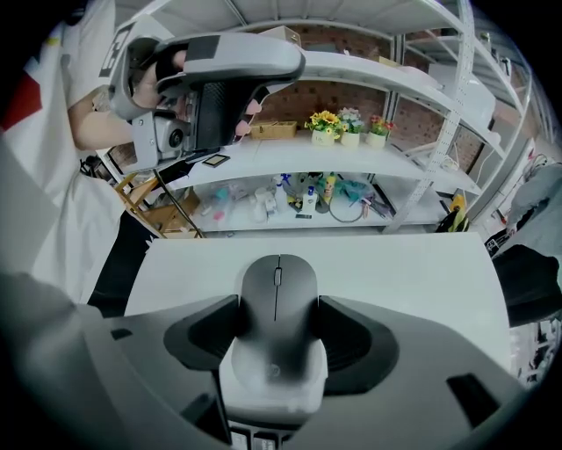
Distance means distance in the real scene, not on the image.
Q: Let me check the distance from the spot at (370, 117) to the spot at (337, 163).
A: 72.8 cm.
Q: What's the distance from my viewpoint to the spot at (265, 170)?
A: 57.4 cm.
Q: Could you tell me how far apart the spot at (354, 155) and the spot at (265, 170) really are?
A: 46.1 cm.
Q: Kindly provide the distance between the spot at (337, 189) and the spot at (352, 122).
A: 55.1 cm.
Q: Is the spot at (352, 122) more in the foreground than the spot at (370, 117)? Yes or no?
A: Yes.
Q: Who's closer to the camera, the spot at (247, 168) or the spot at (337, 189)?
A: The spot at (247, 168).
